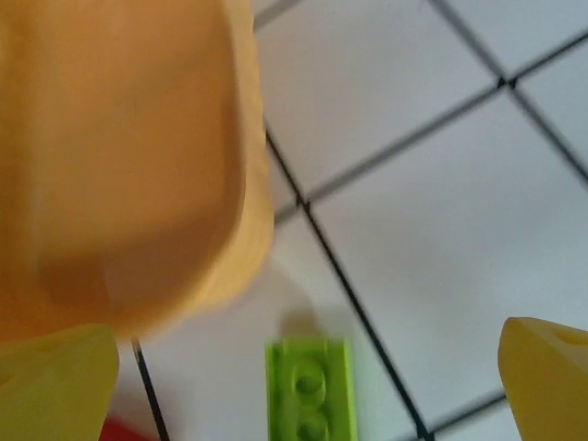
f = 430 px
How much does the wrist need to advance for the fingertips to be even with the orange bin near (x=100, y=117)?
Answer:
around 15.9 centimetres
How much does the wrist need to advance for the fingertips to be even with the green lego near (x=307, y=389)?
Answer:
around 4.0 centimetres
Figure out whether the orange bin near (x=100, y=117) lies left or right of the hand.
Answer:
left
